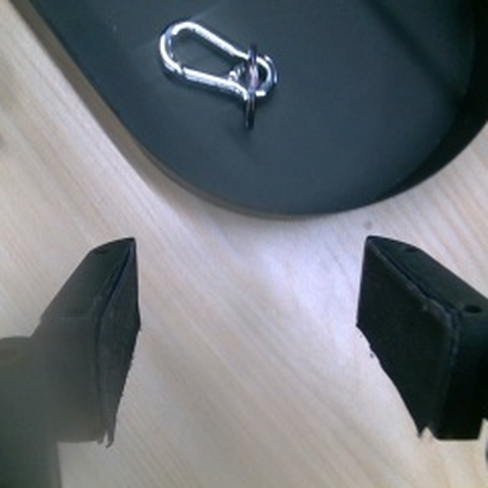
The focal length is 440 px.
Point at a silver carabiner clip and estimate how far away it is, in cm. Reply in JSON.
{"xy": [238, 84], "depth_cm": 17.5}
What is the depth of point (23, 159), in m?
0.177
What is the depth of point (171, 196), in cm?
17.7
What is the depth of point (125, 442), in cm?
17.3
